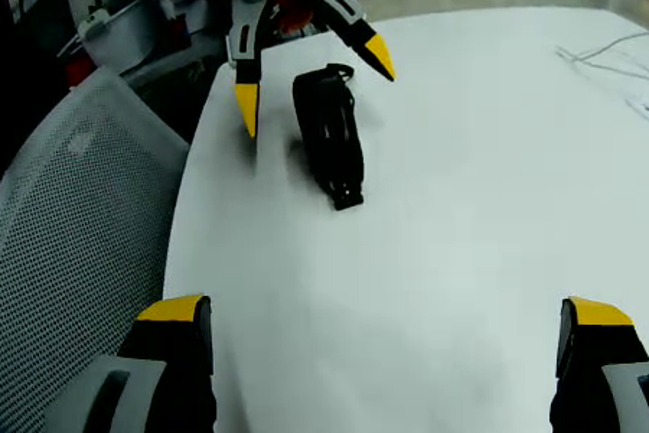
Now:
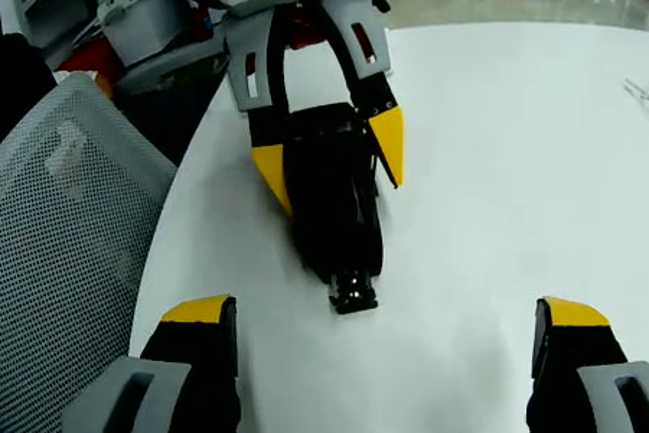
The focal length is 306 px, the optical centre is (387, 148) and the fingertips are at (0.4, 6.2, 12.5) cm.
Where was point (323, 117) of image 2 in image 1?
[313, 75]
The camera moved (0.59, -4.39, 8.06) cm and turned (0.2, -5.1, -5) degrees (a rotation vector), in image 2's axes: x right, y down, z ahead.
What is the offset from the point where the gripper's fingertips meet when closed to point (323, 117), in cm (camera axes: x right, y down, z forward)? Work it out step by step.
Same point in image 1: (313, 75)
Lens distortion: too large to triangulate
Depth by eye ≈ 16.3 cm
Right of the camera = (x - centre x) * depth / focal length = (323 - 387) * 16.3 / 306 = -3.4 cm
Down from the camera = (y - centre y) * depth / focal length = (117 - 148) * 16.3 / 306 = -1.7 cm
From the fingertips = (right, down, depth) - fingertips = (-3.4, -1.7, 16.3) - (0.4, 6.2, 12.5) = (-3.8, -7.9, 3.8) cm
Between the fingers? no
